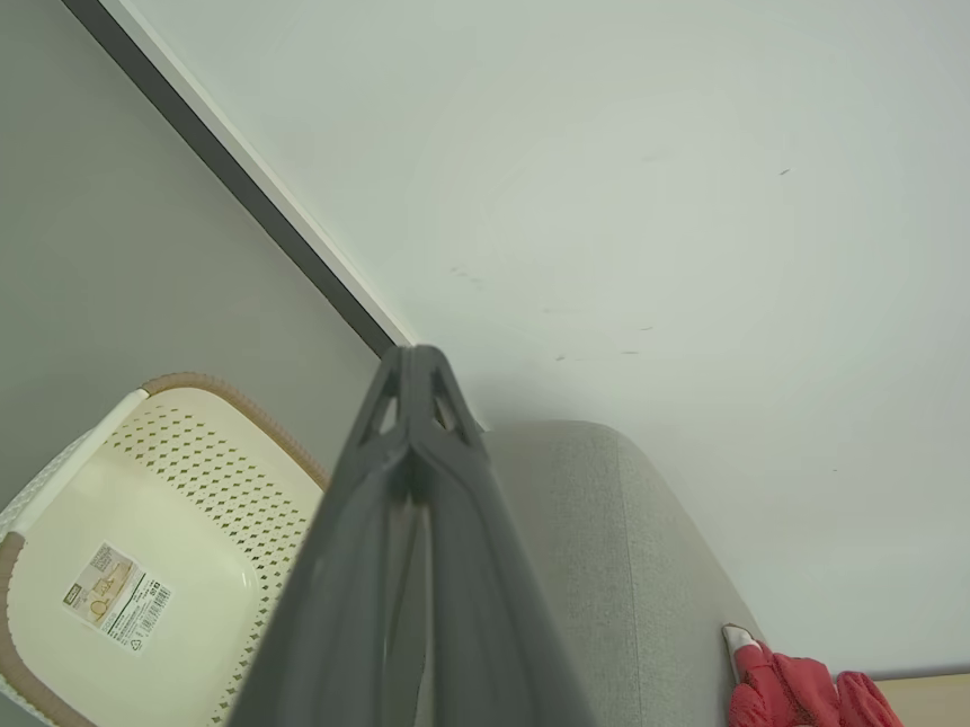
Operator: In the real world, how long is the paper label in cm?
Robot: 8.4 cm
